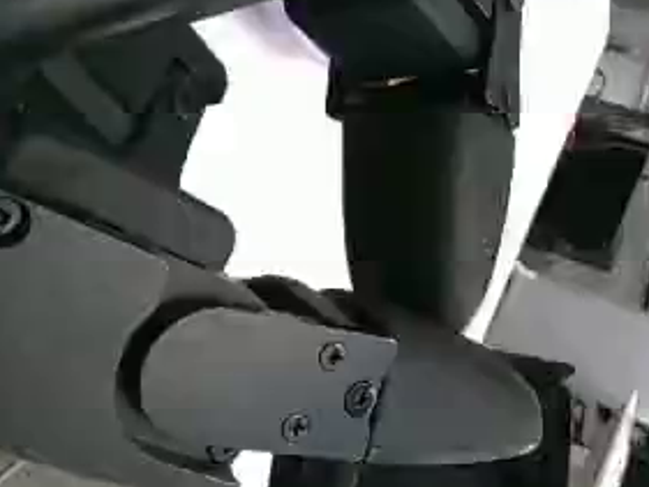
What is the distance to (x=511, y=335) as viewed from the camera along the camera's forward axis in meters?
3.341

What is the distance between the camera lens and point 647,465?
465.4 cm

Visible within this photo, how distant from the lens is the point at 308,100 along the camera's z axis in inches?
14.82

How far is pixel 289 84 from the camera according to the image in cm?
36.0

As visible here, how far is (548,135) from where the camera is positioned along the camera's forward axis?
0.785 metres

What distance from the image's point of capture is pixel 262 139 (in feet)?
1.162
